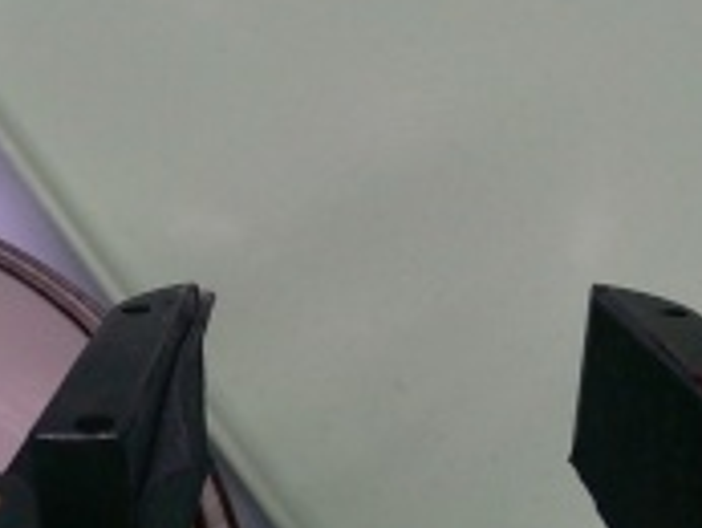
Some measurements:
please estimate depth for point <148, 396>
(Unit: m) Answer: Approximately 0.08 m
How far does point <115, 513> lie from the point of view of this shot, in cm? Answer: Approximately 7 cm
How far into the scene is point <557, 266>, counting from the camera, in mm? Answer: Approximately 204 mm
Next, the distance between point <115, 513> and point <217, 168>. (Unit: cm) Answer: Approximately 14 cm
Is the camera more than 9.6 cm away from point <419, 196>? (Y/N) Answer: Y
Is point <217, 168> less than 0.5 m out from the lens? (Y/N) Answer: Y
